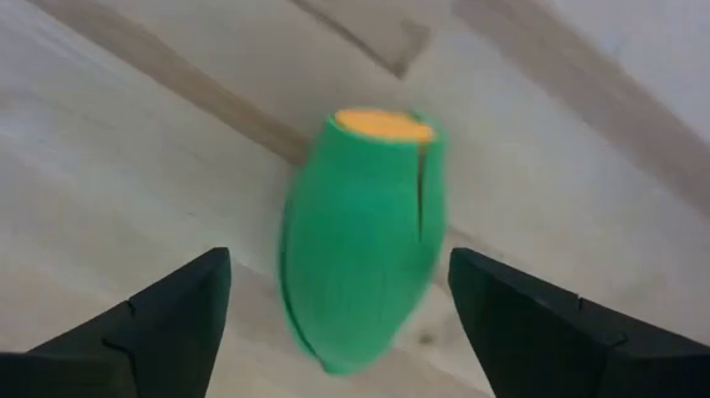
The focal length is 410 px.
need to line up on the green oblong toy vegetable at [364, 240], how much each way
Report lengths in cm.

Right 0.3 centimetres, up 0.6 centimetres

From this vantage point, how far off is the green oblong toy vegetable at [364, 240]?
A: 5.5 centimetres
B: 10.9 centimetres

B: 10.9 centimetres

